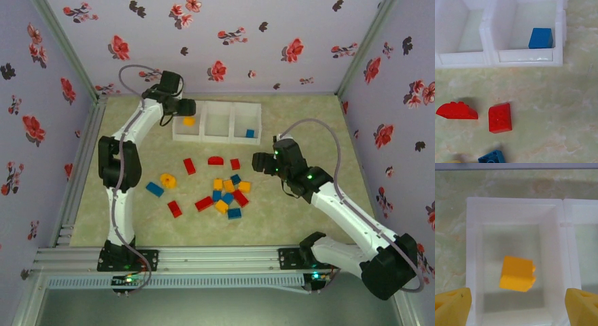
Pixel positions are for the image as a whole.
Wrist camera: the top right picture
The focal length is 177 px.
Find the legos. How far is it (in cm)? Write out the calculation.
Pixel: (499, 118)
Edge pixels: (498, 104), (500, 132)
Apparent size = √((500 − 498)² + (132 − 104)²) = 28 px
True size ≈ 4.6 cm
Distance from the camera = focal length × true size / apparent size = 177 × 4.6 / 28 = 29.1 cm
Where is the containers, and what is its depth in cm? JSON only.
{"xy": [526, 58], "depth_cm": 28.5}
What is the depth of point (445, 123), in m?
0.324
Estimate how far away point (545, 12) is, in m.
0.355
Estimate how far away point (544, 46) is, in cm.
29.0
